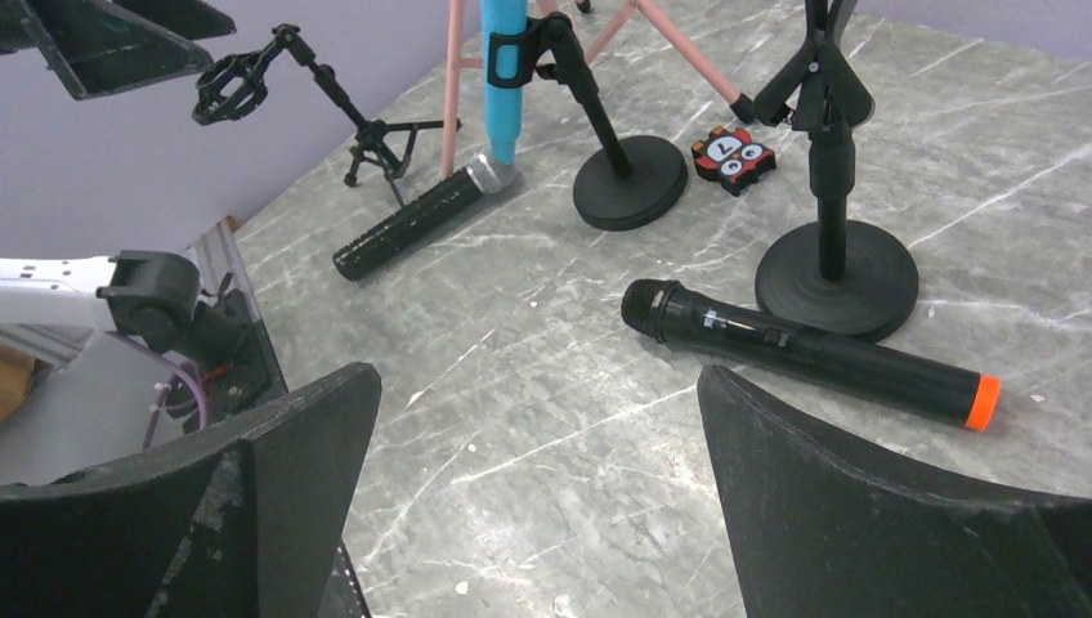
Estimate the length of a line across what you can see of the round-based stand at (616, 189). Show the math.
Real size ≈ 11.3 cm
Edge pixels: (576, 210), (682, 157)
Apparent size = √((682 − 576)² + (210 − 157)²) = 119 px
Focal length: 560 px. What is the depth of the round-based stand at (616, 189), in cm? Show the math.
Depth = focal length × real size / apparent size = 560 × 11.3 / 119 = 53.2 cm
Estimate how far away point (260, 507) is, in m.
0.093
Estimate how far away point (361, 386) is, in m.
0.138
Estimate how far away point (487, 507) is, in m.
0.433
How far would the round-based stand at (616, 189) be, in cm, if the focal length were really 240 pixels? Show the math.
Depth = focal length × real size / apparent size = 240 × 11.3 / 119 = 22.8 cm
